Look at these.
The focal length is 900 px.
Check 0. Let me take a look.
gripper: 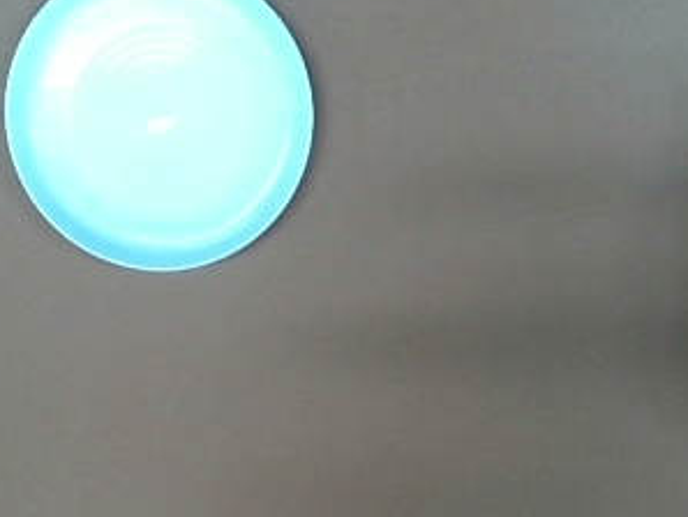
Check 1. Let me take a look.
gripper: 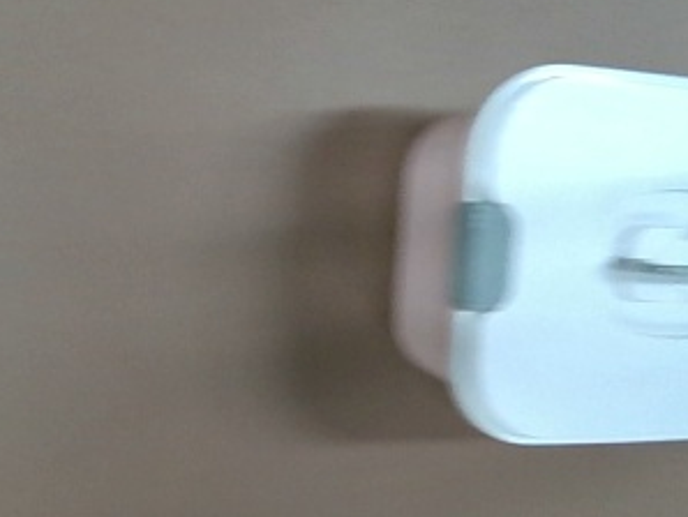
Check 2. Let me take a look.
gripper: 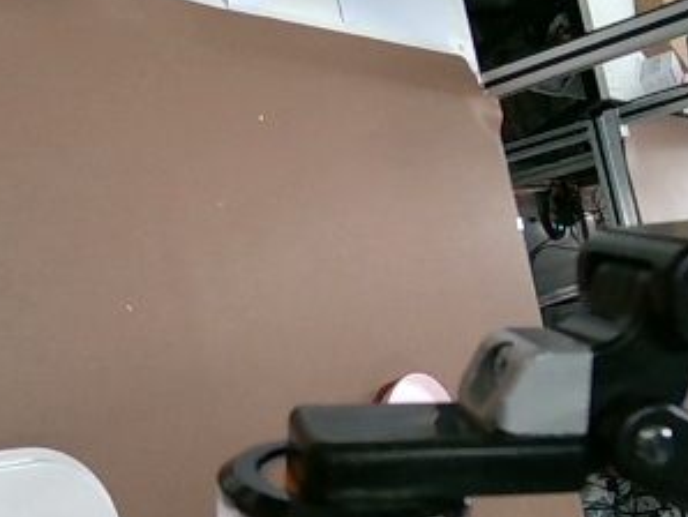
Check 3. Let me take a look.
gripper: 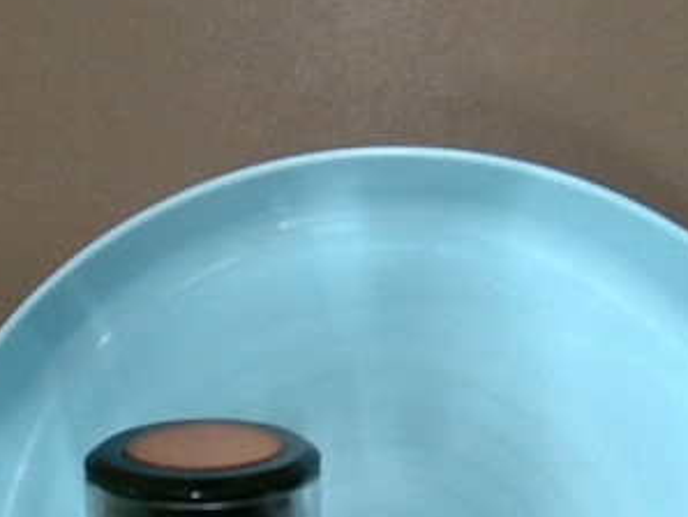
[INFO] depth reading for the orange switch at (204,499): 119 millimeters
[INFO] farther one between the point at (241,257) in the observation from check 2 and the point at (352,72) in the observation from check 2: the point at (352,72) in the observation from check 2
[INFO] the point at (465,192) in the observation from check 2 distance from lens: 1283 millimeters
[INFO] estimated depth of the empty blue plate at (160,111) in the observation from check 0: 548 millimeters
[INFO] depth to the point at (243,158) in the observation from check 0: 554 millimeters
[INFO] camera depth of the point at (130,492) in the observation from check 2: 680 millimeters
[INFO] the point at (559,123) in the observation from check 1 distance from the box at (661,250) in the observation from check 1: 115 millimeters
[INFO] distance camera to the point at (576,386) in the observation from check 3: 176 millimeters
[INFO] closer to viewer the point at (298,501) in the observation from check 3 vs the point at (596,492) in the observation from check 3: the point at (298,501) in the observation from check 3
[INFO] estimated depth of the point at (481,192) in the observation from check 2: 1327 millimeters
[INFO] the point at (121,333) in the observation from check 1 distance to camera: 617 millimeters
